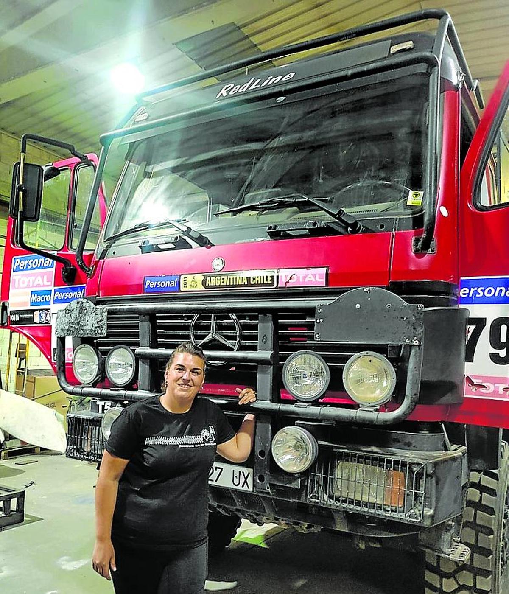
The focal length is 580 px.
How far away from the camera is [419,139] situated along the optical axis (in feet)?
9.07

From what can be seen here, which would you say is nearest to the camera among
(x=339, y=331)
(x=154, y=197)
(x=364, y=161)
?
(x=339, y=331)

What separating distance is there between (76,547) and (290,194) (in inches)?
122

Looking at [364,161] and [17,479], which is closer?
[364,161]

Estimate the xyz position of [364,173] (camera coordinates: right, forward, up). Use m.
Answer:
(0.55, 2.90, 0.62)

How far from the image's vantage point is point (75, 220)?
4188mm

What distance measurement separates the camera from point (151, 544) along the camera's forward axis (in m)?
2.31

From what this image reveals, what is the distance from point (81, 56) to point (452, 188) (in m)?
4.63

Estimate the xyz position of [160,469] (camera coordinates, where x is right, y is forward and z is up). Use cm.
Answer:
(-38, 233, -70)

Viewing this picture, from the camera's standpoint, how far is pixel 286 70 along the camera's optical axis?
317 centimetres

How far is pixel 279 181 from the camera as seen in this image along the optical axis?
313 cm

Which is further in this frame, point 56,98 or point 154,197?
point 56,98

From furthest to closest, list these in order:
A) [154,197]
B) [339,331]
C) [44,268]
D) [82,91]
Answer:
[82,91]
[44,268]
[154,197]
[339,331]

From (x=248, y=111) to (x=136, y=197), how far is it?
863 millimetres

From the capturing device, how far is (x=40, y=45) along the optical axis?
5.81m

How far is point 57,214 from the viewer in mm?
5688

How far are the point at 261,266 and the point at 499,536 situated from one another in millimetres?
1704

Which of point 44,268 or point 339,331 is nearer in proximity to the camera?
point 339,331

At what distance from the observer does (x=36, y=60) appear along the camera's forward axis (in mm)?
6105

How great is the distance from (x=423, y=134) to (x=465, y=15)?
336 cm

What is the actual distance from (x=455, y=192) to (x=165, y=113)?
179cm

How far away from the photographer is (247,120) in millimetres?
3250

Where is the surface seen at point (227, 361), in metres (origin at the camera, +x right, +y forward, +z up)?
(-0.12, 2.66, -0.30)
